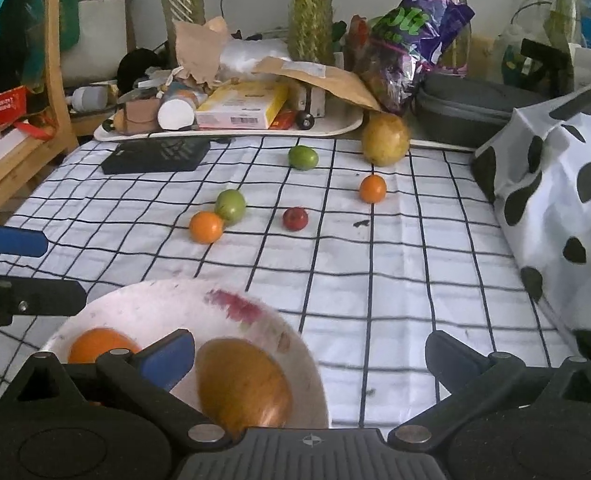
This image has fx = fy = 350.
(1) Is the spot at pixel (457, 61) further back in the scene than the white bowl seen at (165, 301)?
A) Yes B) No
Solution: A) Yes
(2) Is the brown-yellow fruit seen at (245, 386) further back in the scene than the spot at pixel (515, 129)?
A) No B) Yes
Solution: A) No
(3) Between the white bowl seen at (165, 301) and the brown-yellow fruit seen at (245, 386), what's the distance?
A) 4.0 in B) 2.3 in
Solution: A) 4.0 in
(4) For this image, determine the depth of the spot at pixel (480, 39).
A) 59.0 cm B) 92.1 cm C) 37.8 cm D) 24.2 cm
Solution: A) 59.0 cm
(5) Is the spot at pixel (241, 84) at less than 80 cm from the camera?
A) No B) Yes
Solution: B) Yes
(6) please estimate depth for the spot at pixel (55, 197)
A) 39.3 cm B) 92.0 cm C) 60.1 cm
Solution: A) 39.3 cm
